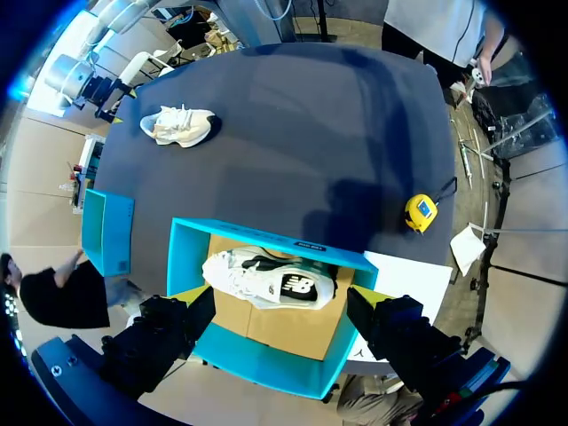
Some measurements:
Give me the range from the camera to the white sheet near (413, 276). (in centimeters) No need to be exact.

roughly 34cm

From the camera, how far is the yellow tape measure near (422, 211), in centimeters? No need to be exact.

roughly 30cm

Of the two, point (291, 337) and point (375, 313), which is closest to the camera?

point (375, 313)

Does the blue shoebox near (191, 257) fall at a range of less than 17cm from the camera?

no

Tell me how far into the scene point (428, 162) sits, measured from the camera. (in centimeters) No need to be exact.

roughly 34cm

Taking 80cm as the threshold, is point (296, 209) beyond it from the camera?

no

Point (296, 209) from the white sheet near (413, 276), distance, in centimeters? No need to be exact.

roughly 31cm

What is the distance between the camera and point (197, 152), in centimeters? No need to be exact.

roughly 49cm

